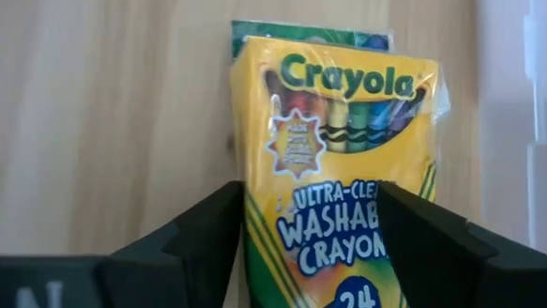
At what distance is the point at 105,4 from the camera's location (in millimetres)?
115

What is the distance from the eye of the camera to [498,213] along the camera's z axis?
0.14 metres

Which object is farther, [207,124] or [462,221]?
[207,124]

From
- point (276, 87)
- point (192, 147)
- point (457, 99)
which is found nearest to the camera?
point (276, 87)

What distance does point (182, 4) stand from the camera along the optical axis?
12.1 cm

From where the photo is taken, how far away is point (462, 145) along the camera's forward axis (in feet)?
0.47

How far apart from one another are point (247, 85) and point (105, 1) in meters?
0.07

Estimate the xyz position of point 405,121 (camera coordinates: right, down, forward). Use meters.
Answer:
(0.045, -0.011, 0.104)

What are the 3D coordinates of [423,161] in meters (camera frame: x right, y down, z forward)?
(0.052, 0.002, 0.105)

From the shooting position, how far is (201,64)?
120 millimetres

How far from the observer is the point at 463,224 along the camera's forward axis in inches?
3.00

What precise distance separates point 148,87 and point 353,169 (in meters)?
0.08

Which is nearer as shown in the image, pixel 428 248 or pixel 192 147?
pixel 428 248

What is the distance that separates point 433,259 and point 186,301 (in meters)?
0.06

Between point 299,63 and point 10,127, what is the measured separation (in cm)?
10.1

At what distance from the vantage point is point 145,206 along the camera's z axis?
11.2cm

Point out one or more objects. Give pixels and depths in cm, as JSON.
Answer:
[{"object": "yellow-green crayon box", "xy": [339, 170], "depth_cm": 9.7}]

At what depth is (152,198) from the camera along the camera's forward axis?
0.11 meters
